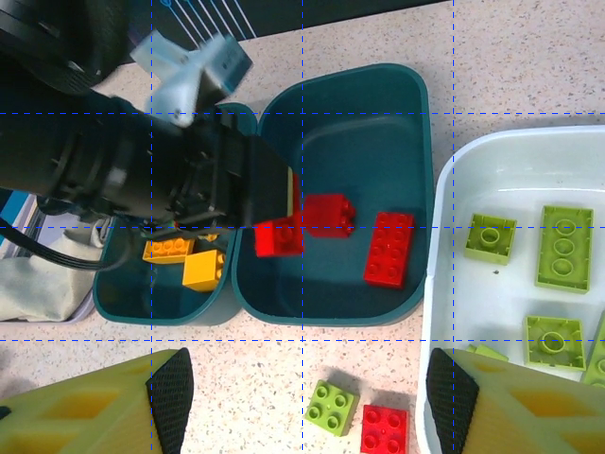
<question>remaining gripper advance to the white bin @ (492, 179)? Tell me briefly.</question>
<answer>Something like 218 millimeters.</answer>
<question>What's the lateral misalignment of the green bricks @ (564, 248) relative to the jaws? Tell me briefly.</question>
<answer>190 millimeters right, approximately.</answer>
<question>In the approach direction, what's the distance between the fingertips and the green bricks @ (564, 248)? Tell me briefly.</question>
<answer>Approx. 170 millimeters.</answer>
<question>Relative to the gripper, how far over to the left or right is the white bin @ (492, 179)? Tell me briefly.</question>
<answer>I'd say 150 millimeters right.</answer>
